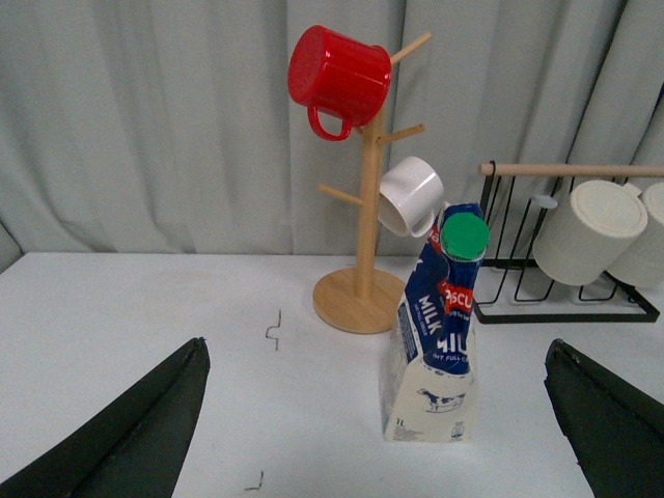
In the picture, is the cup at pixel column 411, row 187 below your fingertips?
No.

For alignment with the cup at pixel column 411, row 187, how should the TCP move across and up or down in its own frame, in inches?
It's 3.1 inches right and 3.7 inches down in the gripper's frame.

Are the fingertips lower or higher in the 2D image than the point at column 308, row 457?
The fingertips are higher in the 2D image.

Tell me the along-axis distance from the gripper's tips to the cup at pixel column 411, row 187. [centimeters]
Roughly 35.6 centimeters ahead of the tips.

